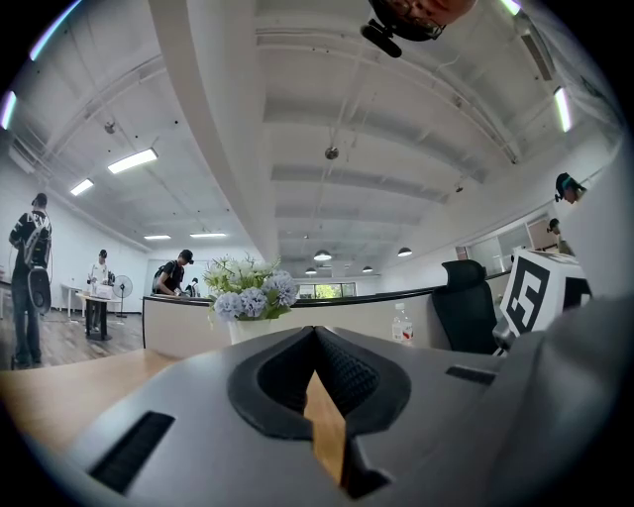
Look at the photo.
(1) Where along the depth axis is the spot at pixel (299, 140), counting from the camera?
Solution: 226 centimetres
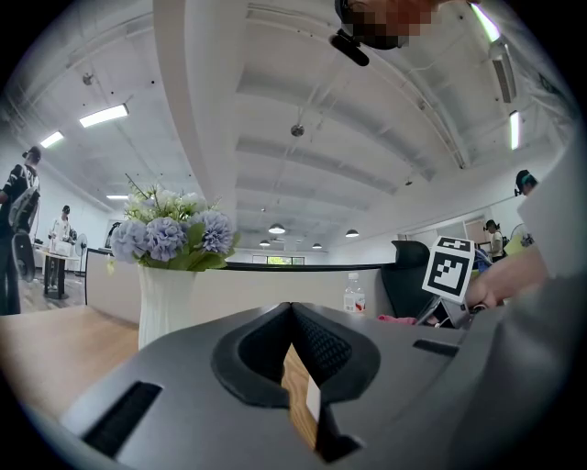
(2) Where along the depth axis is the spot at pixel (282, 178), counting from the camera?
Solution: 373 centimetres
